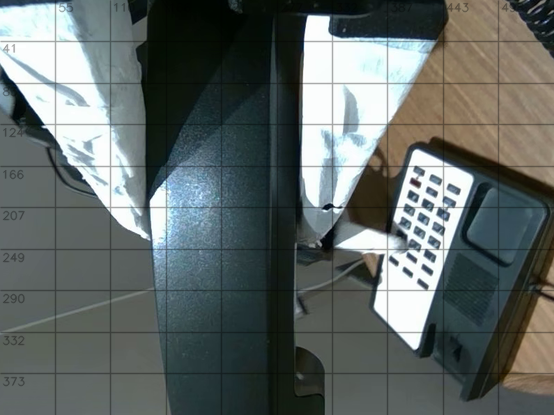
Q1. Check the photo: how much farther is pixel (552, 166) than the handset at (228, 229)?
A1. 263 millimetres

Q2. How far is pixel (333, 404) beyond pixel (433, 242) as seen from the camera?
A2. 155 millimetres

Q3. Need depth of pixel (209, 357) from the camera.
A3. 111 millimetres

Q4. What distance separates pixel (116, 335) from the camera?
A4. 851 millimetres

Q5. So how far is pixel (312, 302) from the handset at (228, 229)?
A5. 828 millimetres

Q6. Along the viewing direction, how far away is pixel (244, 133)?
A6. 96 millimetres

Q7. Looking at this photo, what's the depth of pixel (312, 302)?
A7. 906 millimetres

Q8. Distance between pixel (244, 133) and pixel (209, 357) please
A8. 55 millimetres

